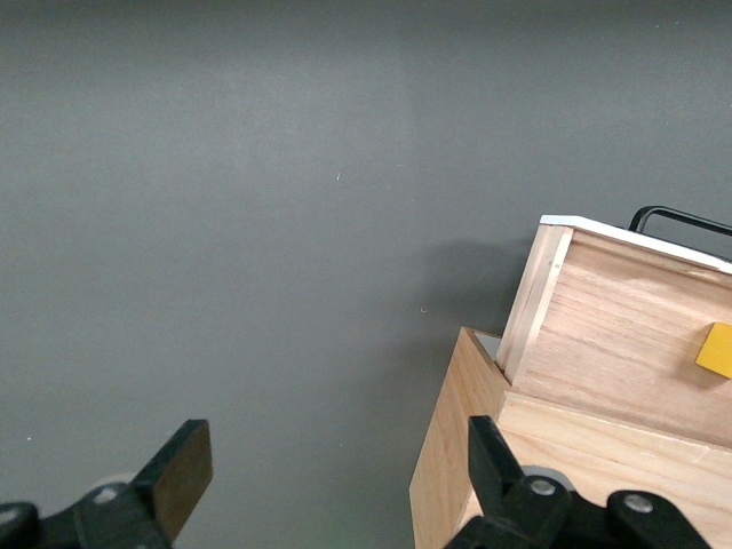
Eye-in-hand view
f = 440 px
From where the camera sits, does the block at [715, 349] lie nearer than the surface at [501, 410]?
No.
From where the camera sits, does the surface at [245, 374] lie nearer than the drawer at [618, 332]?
No.
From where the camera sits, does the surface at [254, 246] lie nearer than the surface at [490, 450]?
No.
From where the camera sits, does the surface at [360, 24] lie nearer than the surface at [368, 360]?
Yes.
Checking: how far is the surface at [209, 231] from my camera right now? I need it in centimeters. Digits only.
57.2
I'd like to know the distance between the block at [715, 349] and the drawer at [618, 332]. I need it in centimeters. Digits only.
9.4
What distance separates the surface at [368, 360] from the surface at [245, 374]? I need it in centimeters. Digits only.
17.3
